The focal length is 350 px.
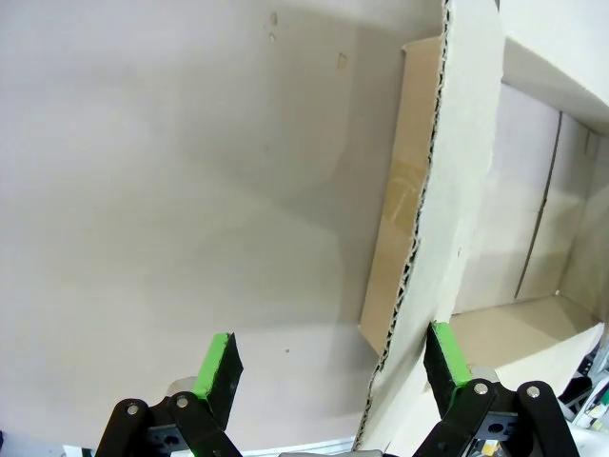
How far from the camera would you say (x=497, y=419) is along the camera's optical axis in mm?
83

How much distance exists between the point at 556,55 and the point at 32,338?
46.9 centimetres

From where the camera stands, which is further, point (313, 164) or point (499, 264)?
point (499, 264)

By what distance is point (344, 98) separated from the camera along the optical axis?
239 millimetres

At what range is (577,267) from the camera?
38.8 cm

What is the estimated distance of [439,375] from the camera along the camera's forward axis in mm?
114

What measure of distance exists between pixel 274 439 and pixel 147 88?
0.37 m

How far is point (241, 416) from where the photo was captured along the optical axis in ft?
1.05

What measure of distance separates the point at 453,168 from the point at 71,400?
36.8 cm

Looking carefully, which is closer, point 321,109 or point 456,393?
point 456,393

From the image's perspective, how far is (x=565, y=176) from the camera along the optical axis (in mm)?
340

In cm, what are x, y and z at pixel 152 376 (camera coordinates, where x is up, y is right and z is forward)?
(-12.9, -13.7, 27.4)

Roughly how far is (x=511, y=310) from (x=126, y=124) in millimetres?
437

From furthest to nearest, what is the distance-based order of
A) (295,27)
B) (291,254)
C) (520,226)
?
(520,226), (291,254), (295,27)

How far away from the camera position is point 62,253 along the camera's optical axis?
0.710 feet

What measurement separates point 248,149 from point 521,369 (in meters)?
0.31

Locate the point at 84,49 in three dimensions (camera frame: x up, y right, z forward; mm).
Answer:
(124, -148, 175)

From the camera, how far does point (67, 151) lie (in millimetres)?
195

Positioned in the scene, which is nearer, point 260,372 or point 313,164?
point 313,164

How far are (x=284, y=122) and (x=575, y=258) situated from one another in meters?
0.45

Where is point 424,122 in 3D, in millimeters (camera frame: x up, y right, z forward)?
(77, 83, 221)

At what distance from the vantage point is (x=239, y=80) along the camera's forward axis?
0.704ft

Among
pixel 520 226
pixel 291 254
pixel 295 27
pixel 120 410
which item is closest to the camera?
pixel 120 410
